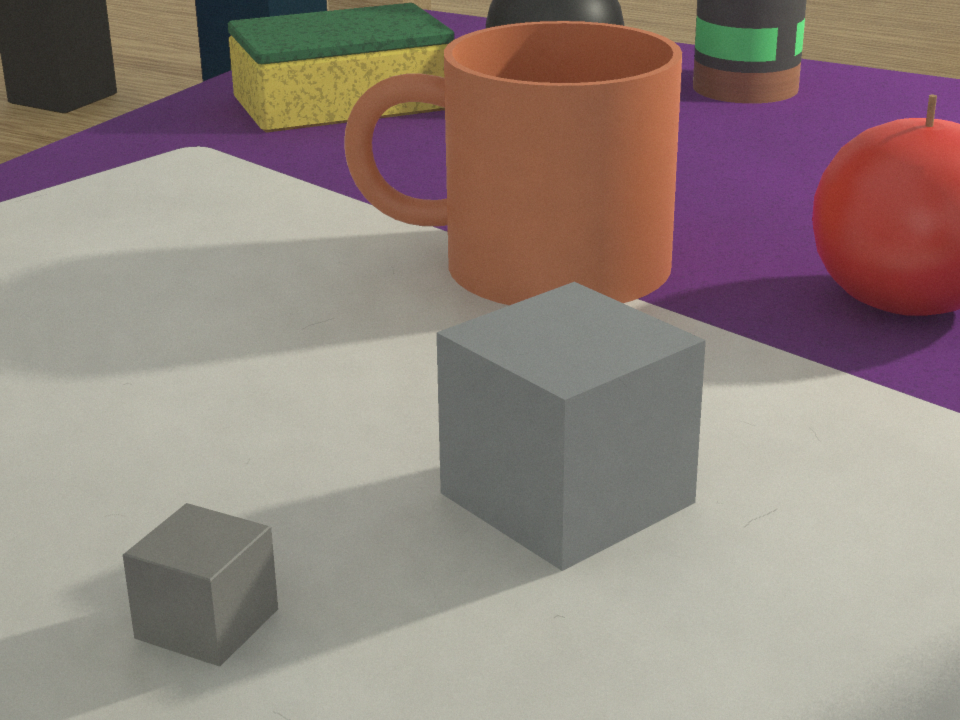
| the cube at column 201, row 583 to the sponge at column 331, row 61 dist | 40.0 centimeters. |
| the block at column 569, row 420 vs the sponge at column 331, row 61 farther | The sponge. |
| camera-to-mug at column 544, row 157 distance | 49.9 centimeters. |
| measured depth of the cube at column 201, row 583 | 34.2 centimeters. |
| farther item, the surface at column 244, row 183 vs the surface at column 479, row 345 | The surface at column 244, row 183. |
| camera-to-surface at column 490, row 302 distance | 53.0 centimeters. |
